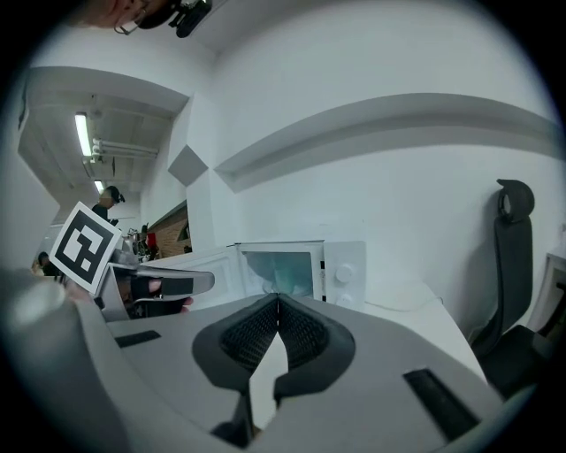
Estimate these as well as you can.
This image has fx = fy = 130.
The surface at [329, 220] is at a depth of 581 mm.
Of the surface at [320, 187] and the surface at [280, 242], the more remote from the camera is the surface at [320, 187].
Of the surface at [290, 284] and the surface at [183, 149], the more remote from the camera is the surface at [183, 149].
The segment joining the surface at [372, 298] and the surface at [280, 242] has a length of 408 mm.
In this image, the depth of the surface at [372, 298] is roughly 409 mm.
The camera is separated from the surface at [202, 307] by 356 mm.
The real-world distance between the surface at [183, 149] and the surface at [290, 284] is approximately 930 mm.
